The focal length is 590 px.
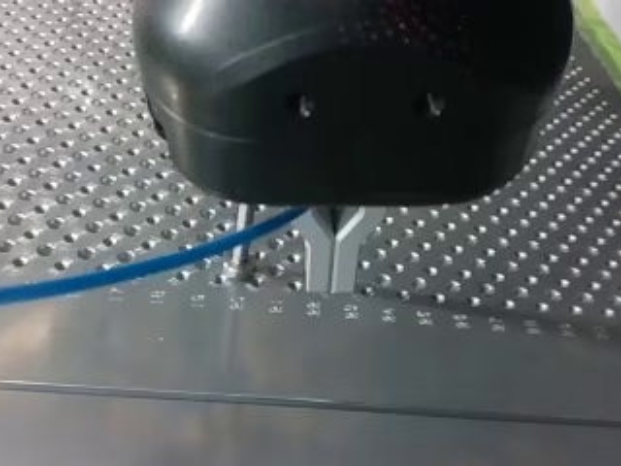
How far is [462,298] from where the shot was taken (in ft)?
1.08

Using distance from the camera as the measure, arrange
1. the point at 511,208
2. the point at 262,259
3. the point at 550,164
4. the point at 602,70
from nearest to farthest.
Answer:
1. the point at 262,259
2. the point at 511,208
3. the point at 550,164
4. the point at 602,70

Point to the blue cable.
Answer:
(61, 284)

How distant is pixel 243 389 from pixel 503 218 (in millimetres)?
214

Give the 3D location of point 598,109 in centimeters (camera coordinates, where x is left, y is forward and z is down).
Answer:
(-24.5, 51.9, -10.5)

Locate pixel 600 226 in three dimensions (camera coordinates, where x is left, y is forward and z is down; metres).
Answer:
(-0.191, 0.399, -0.004)

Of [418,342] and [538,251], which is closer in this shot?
[418,342]

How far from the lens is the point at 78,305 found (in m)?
0.28

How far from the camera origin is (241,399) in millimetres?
260

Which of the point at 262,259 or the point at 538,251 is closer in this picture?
the point at 262,259

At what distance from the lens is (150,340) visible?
273mm

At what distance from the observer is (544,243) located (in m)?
0.38

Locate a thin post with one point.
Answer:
(243, 220)

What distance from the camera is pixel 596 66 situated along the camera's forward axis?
0.58 metres

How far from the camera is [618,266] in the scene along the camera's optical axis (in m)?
0.37

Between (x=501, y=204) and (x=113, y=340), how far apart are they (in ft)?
0.86

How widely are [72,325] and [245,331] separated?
0.08m

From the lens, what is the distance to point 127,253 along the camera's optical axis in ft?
1.02

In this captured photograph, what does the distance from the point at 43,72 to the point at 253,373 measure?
0.28 metres
